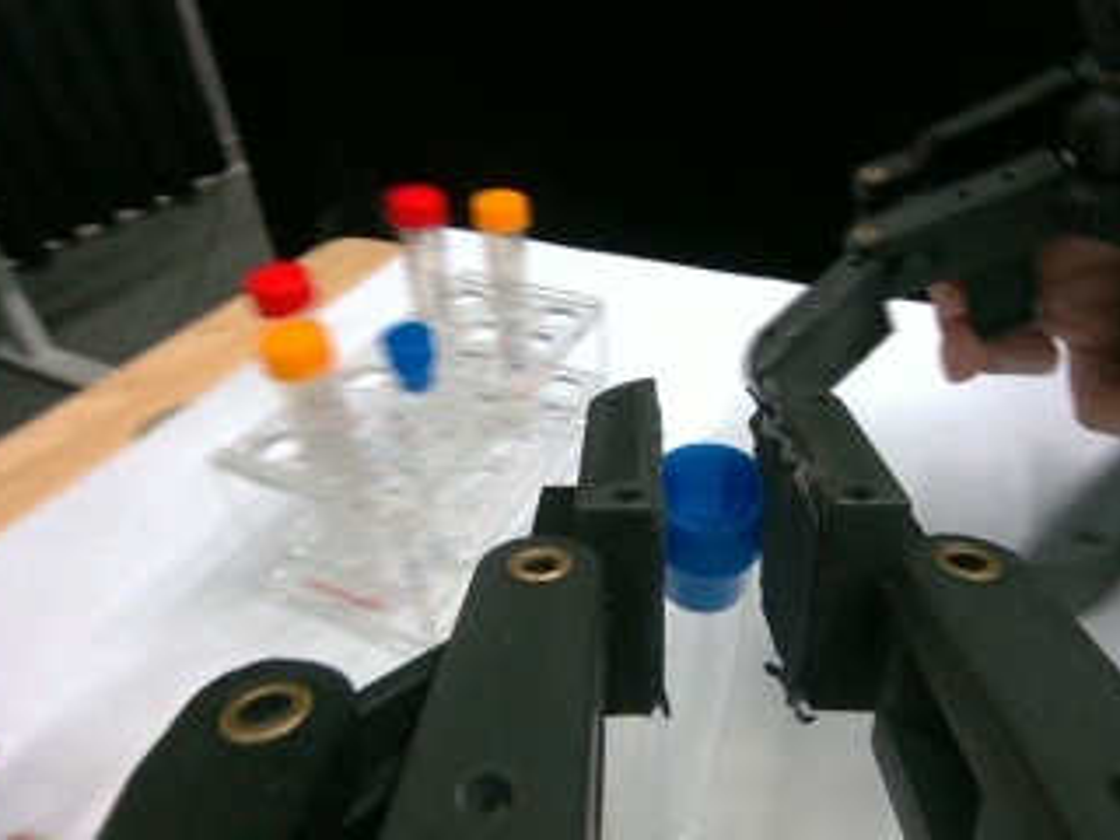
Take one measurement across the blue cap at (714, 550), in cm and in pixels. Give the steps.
True size: about 2.0 cm
Edges: (714, 446), (714, 610)
Size in the image = 610 - 446 = 164 px
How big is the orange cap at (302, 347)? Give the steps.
True size: about 1.9 cm
Edges: (265, 358), (329, 341)
Size in the image = sqrt((329 - 265)^2 + (358 - 341)^2) = 66 px
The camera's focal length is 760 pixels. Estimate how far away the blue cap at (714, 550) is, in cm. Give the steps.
Depth = focal length * true size / size in the image = 760 * 2.0 / 164 = 9.3 cm
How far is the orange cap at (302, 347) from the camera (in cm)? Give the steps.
Depth = focal length * true size / size in the image = 760 * 1.9 / 66 = 21.9 cm
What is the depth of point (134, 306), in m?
1.777
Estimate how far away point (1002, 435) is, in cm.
38.1
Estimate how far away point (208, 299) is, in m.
1.807
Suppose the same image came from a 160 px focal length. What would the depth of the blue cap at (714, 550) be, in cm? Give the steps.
Depth = focal length * true size / size in the image = 160 * 2.0 / 164 = 2.0 cm
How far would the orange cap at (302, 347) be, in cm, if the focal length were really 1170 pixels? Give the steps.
Depth = focal length * true size / size in the image = 1170 * 1.9 / 66 = 33.7 cm
